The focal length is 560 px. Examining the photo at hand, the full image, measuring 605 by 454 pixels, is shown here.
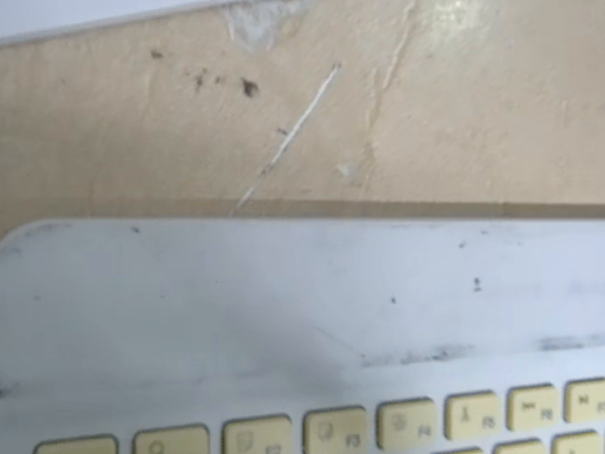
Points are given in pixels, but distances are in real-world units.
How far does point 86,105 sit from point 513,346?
0.10 m

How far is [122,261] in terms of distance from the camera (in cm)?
9.7

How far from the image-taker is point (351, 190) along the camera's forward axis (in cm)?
11.4

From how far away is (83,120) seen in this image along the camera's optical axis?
0.309ft

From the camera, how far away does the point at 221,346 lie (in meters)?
0.10

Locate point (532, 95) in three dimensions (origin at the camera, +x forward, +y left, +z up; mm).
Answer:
(129, -50, 27)

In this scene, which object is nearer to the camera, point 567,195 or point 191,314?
point 191,314

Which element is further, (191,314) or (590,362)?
(590,362)

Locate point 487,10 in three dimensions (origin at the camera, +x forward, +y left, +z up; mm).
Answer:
(123, -38, 42)

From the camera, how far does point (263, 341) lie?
105 mm

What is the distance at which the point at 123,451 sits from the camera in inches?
3.78

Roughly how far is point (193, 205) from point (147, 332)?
0.02 m

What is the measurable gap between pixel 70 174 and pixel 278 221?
0.04 m

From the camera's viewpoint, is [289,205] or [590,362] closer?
[289,205]

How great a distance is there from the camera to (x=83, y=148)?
3.72 inches

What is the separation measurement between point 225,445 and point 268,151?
0.171 feet

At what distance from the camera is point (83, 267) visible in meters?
0.10

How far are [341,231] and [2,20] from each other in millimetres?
66

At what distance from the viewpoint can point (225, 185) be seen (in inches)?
4.10

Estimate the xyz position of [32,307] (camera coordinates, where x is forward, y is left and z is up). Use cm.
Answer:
(9.2, 4.6, -1.3)

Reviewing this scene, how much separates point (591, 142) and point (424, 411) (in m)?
0.07
